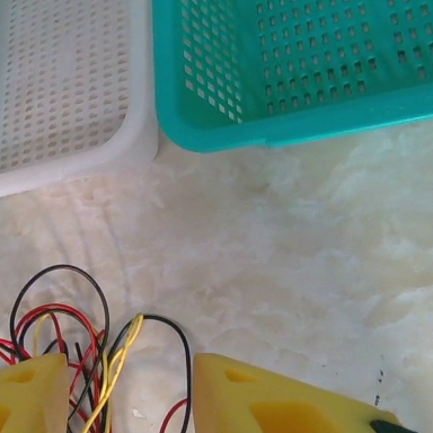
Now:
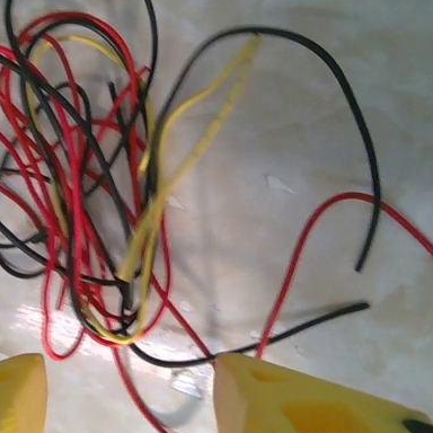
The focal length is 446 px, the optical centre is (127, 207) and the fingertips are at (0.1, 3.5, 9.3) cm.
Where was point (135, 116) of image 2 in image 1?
[96, 363]
